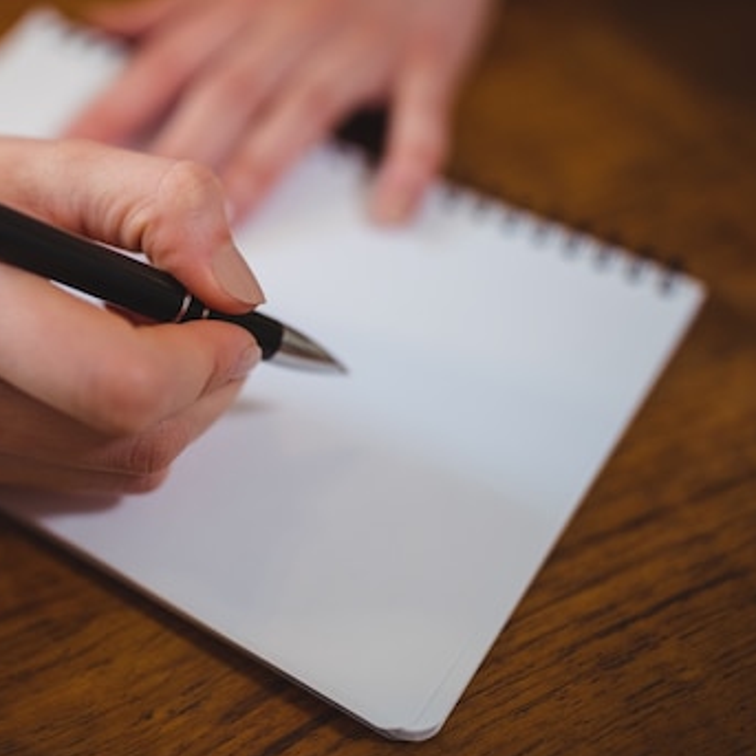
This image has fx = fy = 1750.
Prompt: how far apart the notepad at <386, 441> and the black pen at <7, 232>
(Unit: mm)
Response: Close to 117mm.

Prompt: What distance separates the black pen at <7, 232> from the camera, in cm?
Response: Close to 31.2cm.

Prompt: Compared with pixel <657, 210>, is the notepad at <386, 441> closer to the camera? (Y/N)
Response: Y

